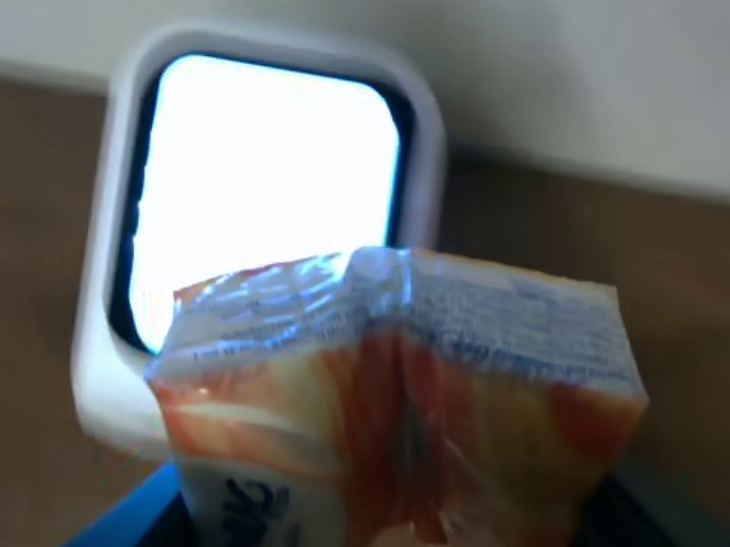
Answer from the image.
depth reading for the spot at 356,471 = 6.8 cm
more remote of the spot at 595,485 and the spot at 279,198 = The spot at 279,198
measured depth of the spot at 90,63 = 21.7 cm
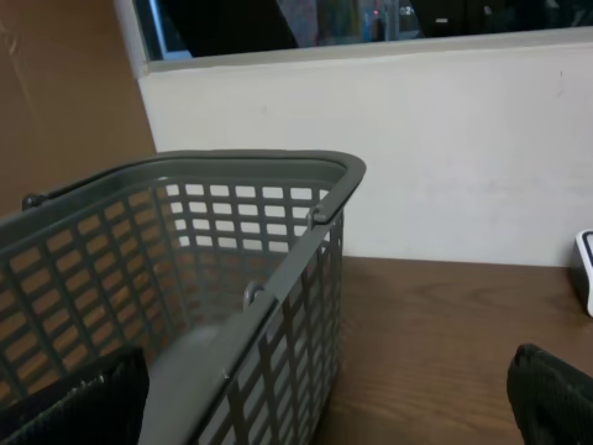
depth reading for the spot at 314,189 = 43.2 cm
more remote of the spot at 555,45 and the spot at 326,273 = The spot at 555,45
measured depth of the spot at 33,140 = 56.1 cm
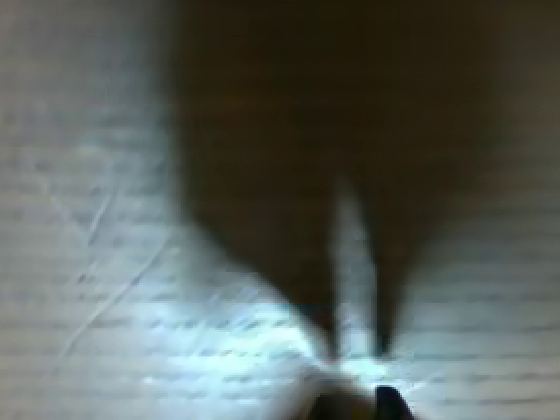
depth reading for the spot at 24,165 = 9.9 cm
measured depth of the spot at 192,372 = 11.2 cm
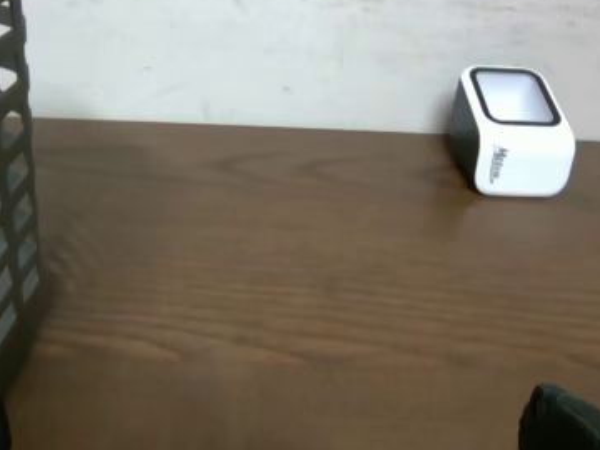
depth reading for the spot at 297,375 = 31.6 cm
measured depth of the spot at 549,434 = 8.8 cm
